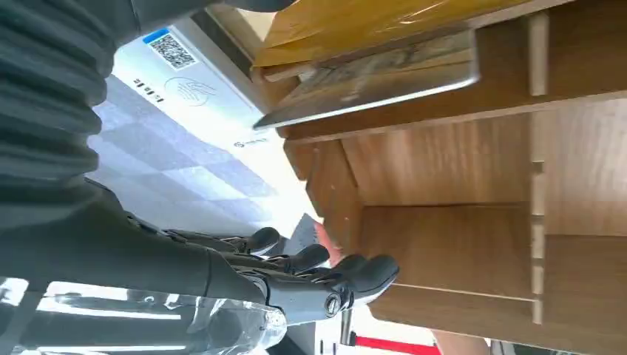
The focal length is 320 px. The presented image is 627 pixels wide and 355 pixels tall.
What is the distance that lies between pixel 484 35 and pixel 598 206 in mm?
117

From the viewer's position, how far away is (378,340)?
60.04 inches

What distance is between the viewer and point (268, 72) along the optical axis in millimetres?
132

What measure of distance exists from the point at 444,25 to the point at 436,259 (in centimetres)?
13.3

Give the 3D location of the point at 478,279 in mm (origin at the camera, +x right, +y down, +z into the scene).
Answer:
(87, 53, 169)

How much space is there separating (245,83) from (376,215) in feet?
0.403

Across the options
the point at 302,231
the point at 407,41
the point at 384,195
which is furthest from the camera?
the point at 302,231

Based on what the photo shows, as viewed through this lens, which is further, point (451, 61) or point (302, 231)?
point (302, 231)

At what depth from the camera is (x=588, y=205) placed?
168 mm

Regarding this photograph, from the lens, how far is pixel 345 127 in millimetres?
134

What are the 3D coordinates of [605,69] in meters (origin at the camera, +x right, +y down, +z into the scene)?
(0.087, -0.033, 0.094)

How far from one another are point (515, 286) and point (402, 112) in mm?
112

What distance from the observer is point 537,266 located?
14.2 cm

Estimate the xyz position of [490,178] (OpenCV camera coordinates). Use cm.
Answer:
(9.8, -0.1, 17.6)

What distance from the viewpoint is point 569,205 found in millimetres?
172

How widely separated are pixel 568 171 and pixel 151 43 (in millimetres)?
234

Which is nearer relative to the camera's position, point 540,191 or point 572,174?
point 540,191

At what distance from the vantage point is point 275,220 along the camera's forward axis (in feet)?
9.185

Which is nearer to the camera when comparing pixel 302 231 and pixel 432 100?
pixel 432 100

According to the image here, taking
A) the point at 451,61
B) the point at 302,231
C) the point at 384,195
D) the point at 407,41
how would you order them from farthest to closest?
the point at 302,231 → the point at 384,195 → the point at 407,41 → the point at 451,61

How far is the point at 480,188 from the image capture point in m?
0.182

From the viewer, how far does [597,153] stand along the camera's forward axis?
150mm
